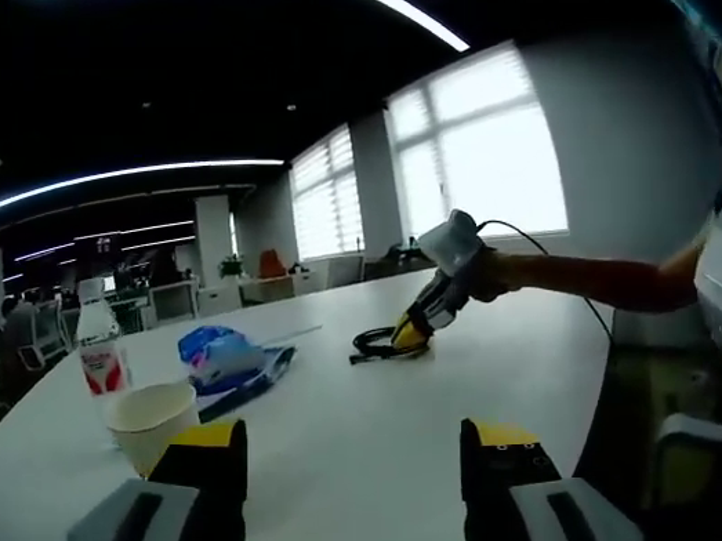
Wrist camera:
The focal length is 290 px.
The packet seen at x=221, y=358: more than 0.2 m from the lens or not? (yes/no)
yes
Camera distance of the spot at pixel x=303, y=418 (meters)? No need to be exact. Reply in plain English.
The image puts the spot at pixel x=303, y=418 at a depth of 0.3 m.
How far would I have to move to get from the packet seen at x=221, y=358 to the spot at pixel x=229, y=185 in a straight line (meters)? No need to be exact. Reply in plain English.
The estimated distance from the spot at pixel x=229, y=185 to the packet seen at x=221, y=358 is 5.8 m.
